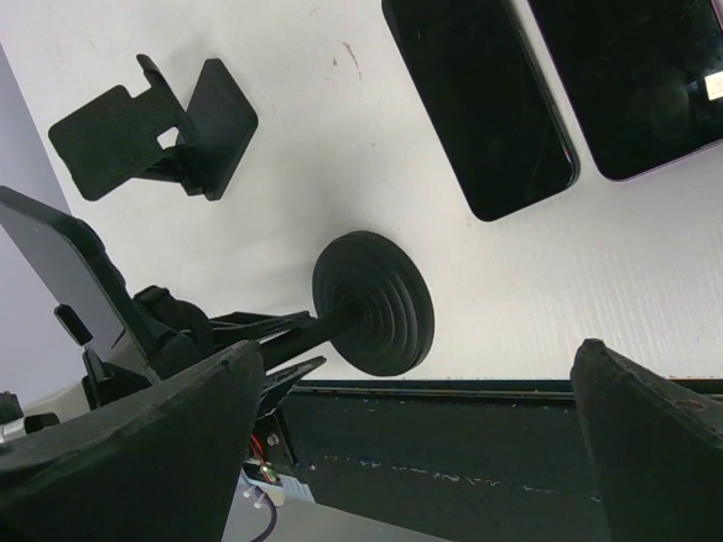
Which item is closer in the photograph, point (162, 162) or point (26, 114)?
point (162, 162)

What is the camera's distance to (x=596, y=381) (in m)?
0.13

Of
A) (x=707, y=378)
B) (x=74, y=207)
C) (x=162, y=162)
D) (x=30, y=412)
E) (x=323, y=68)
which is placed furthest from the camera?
(x=74, y=207)

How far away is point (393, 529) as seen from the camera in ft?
1.61

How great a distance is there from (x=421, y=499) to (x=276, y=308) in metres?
0.21

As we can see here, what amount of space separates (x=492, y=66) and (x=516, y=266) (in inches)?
4.43

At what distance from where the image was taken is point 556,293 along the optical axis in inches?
11.63

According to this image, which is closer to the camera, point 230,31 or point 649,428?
point 649,428

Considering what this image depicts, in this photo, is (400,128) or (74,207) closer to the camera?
(400,128)

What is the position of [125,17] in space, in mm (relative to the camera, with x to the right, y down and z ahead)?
(-221, -240, 539)

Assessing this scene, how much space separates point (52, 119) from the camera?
0.75 metres

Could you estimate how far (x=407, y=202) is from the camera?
35.4cm

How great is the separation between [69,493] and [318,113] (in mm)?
355

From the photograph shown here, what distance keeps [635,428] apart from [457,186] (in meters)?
0.23

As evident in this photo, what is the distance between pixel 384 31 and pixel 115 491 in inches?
12.31

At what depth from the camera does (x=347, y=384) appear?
47.2 centimetres

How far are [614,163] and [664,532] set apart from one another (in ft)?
0.64

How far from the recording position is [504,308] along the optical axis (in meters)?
0.32

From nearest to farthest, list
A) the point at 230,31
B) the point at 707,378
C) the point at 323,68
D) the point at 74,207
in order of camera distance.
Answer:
the point at 707,378
the point at 323,68
the point at 230,31
the point at 74,207

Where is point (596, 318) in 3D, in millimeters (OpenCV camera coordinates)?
(130, 26, 282)

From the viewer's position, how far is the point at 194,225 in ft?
1.87

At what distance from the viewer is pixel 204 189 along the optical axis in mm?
511

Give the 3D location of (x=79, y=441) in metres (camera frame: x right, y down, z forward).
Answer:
(-0.042, 0.025, 0.084)
